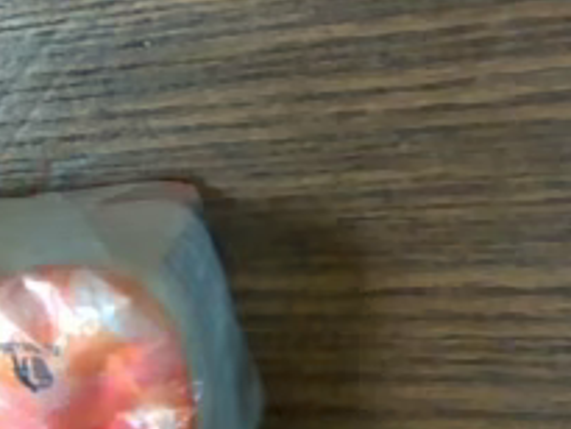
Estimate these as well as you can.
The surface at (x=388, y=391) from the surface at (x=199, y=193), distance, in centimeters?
About 2.9 cm, straight-line.

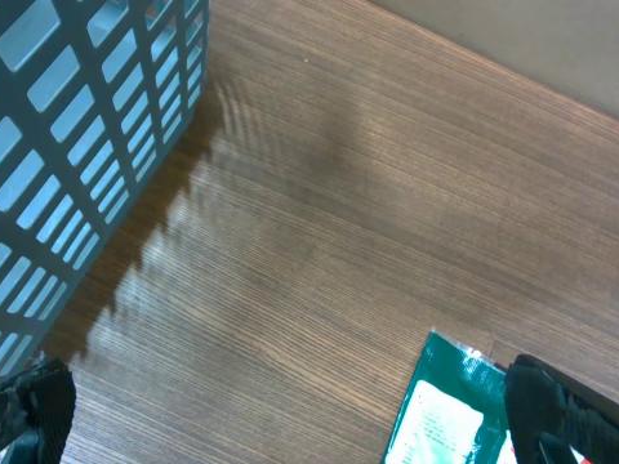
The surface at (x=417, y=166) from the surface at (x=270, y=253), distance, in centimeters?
About 16.1 cm, straight-line.

